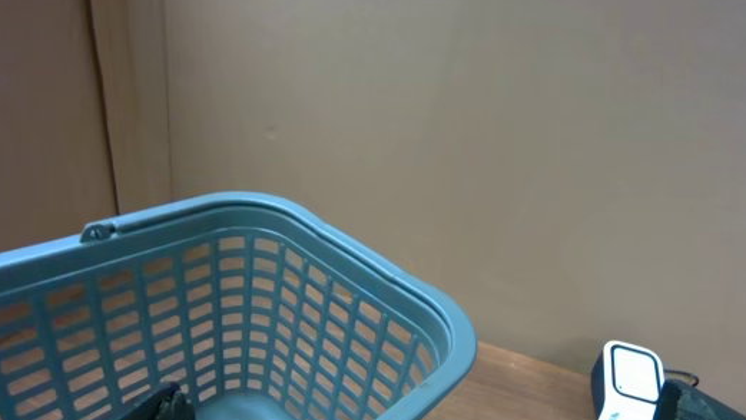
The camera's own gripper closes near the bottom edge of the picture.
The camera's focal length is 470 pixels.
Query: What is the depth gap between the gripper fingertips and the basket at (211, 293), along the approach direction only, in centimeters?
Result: 32.9 cm
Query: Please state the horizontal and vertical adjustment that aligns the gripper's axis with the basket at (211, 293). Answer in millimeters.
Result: 216 mm left and 182 mm down
